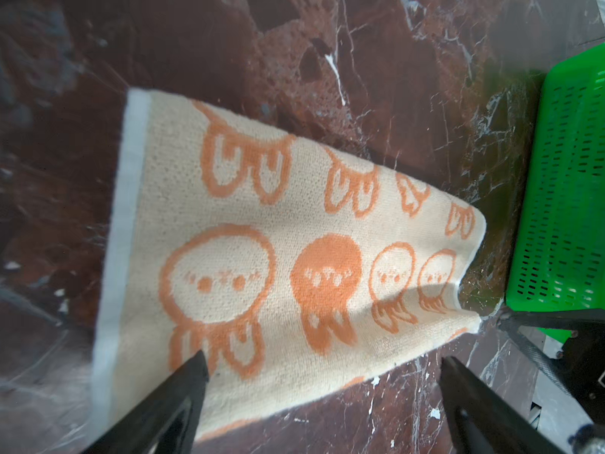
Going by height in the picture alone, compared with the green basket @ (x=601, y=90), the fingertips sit lower.
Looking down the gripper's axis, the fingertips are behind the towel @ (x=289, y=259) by 49 mm.
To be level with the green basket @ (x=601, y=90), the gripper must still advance 229 mm.
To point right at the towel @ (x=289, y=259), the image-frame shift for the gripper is up.
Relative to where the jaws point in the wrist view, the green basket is 87 mm up.
